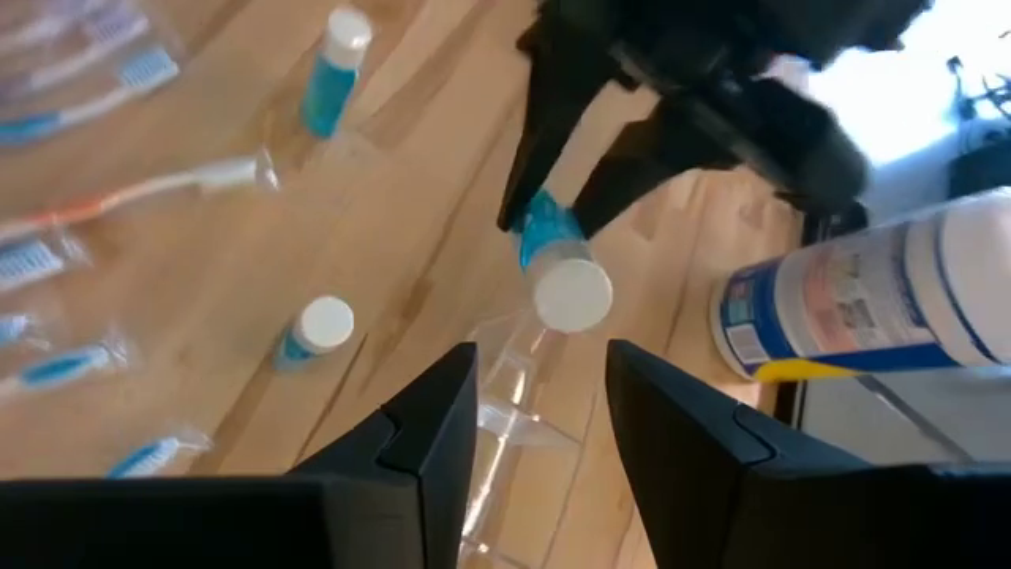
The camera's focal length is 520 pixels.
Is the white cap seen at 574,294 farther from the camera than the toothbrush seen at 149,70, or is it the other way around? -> It's the toothbrush.
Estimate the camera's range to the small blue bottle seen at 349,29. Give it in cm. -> Roughly 26.4cm from the viewpoint.
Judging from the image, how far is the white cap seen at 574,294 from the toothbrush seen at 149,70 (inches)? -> Around 11.6in, point to point.
